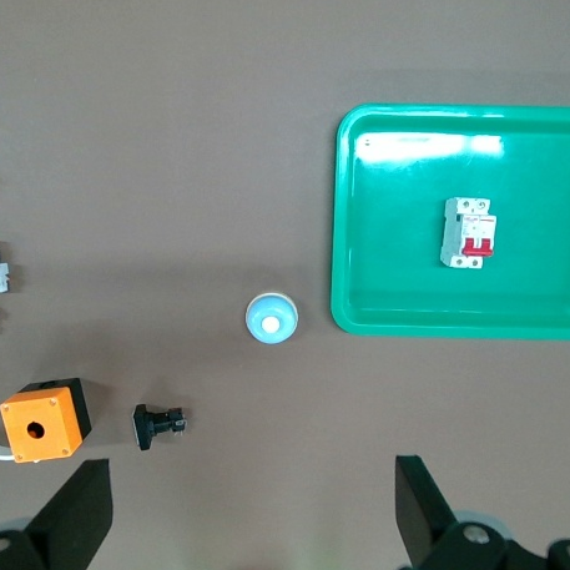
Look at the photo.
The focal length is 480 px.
**Question:** Straight-line distance, gripper fingertips to the green tray located at (382,321), in centimetres?
**Answer:** About 43.5 centimetres.

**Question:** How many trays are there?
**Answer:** There is one tray.

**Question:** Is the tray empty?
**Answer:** No, it holds a circuit breaker.

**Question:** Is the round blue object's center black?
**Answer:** No, its center is white.

